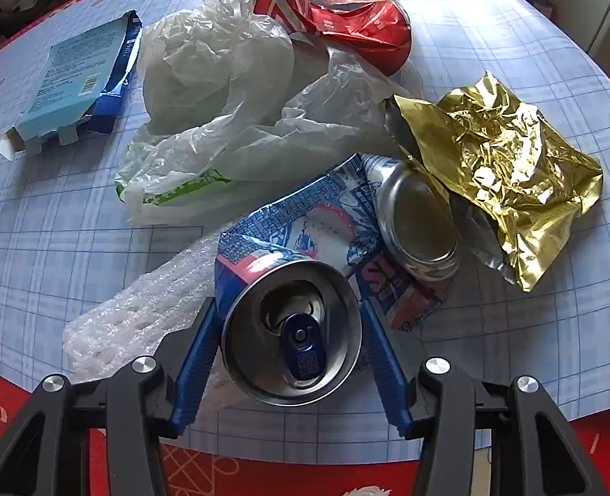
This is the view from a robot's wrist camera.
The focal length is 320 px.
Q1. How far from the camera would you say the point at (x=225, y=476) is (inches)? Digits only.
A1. 5.5

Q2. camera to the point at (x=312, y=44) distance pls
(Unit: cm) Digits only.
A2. 14.0

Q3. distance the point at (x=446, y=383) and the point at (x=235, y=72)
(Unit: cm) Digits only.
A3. 15.1

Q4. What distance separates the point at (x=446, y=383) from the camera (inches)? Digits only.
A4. 2.8

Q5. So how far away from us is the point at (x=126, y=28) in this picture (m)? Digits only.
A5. 0.239

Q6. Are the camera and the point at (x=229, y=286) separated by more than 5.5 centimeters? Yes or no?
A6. Yes

